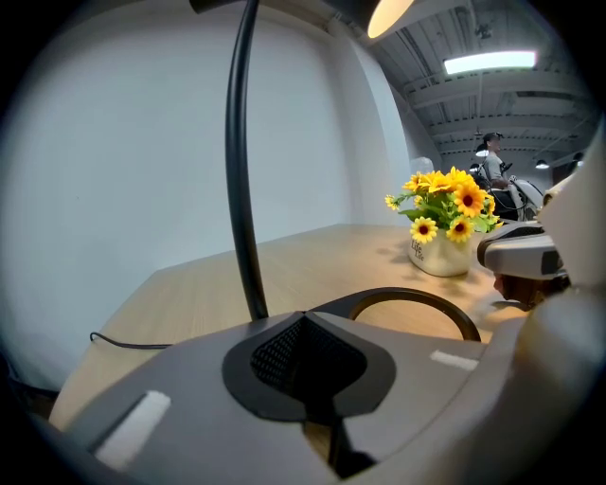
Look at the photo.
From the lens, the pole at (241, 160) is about 6.7 cm away.
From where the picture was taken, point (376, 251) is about 34.2 cm away.
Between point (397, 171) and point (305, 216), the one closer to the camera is point (305, 216).
